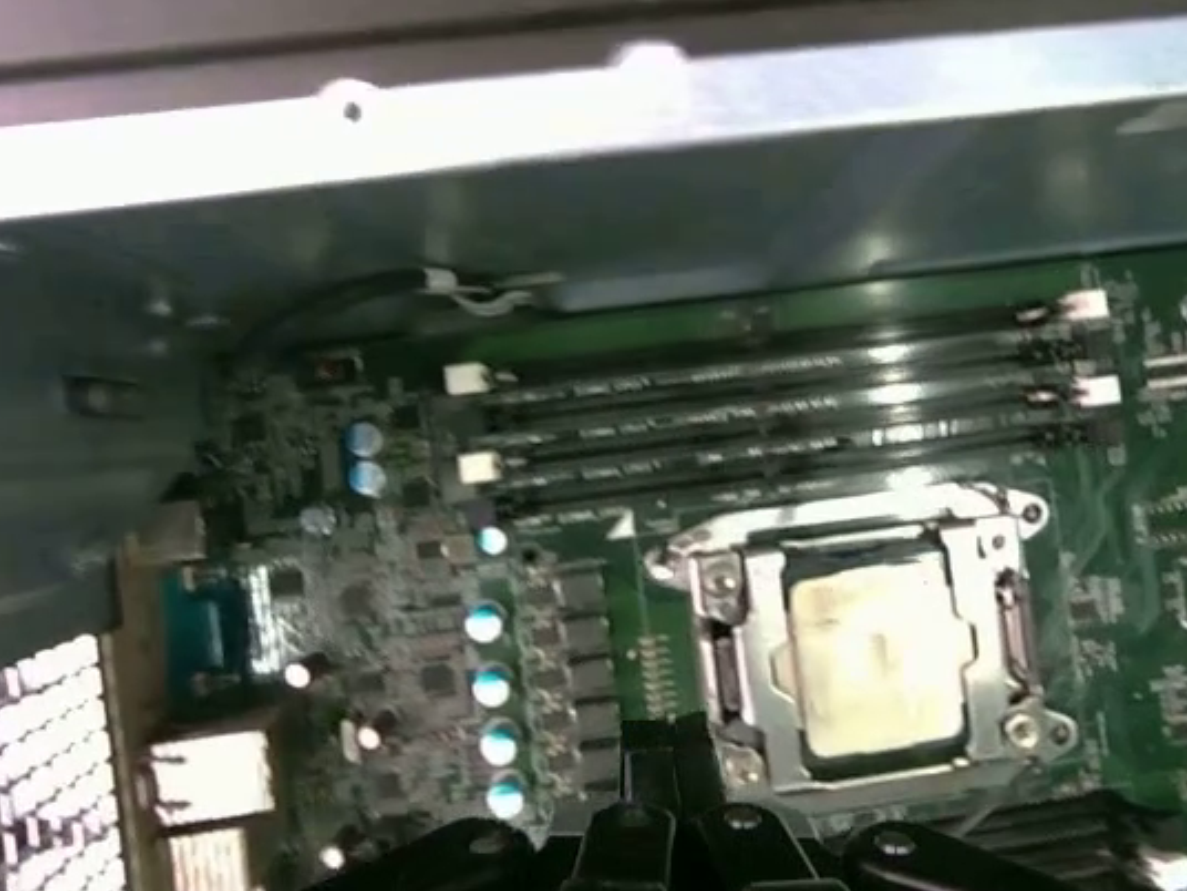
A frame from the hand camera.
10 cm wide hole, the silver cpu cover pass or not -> yes
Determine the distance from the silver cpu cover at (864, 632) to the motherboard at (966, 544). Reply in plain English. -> Close to 3.3 cm.
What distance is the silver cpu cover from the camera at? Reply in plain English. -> Looks like 21.0 cm.
